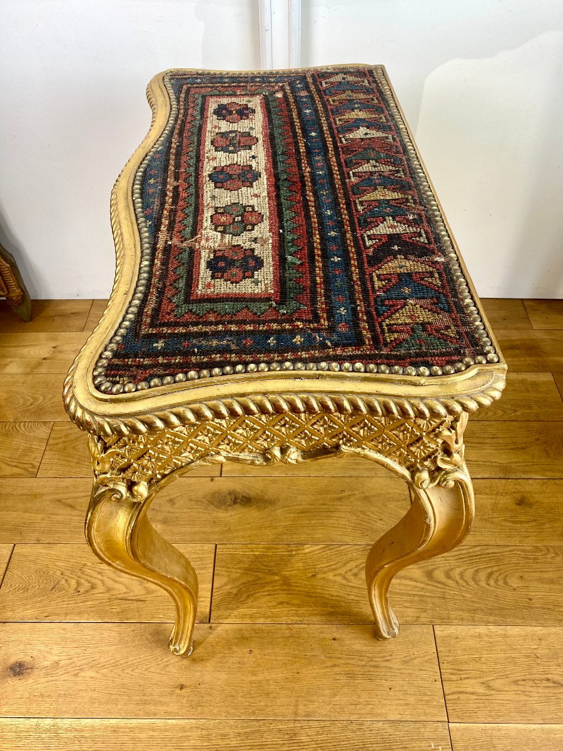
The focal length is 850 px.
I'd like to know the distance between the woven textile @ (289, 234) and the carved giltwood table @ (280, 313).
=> The distance is about 16.4 cm.
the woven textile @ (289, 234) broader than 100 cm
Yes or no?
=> No
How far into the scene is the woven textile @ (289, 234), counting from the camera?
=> Depth: 117.9 cm.
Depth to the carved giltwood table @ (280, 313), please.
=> Approximately 106.6 cm.
